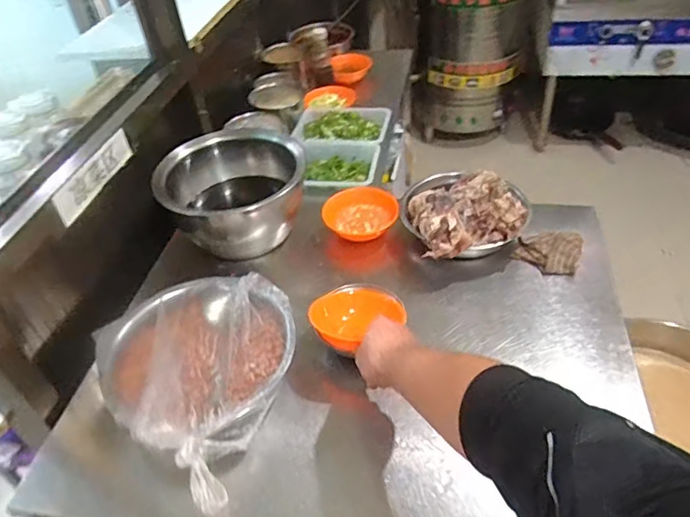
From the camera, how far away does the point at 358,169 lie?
1324 millimetres

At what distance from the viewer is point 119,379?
31.29 inches

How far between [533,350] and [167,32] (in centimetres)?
94.5

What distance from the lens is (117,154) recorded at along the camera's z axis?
3.111ft

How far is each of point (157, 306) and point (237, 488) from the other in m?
0.313

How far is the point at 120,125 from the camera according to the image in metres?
0.954

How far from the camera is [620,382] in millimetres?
813

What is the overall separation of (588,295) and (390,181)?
0.671 metres

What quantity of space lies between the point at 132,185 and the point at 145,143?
9.2 centimetres

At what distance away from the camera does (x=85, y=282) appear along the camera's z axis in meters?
0.942

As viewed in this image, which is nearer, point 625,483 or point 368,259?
point 625,483

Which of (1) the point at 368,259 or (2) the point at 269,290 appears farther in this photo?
(1) the point at 368,259

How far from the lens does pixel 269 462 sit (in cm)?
75.5

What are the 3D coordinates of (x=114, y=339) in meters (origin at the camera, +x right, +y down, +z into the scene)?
(-0.345, 0.121, 0.806)

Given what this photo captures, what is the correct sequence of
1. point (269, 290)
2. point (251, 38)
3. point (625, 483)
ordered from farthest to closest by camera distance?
1. point (251, 38)
2. point (269, 290)
3. point (625, 483)

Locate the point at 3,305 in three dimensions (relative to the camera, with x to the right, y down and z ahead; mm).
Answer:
(-511, 70, 806)

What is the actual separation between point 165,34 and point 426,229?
0.678 meters

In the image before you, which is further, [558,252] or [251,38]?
[251,38]

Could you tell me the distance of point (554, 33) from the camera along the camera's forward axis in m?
2.558

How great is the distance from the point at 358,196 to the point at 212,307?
40.4 cm

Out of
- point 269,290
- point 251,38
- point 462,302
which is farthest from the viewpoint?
point 251,38

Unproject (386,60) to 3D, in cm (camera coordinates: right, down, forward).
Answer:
(14.3, -68.2, 185.4)

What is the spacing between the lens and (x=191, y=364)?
74.3cm
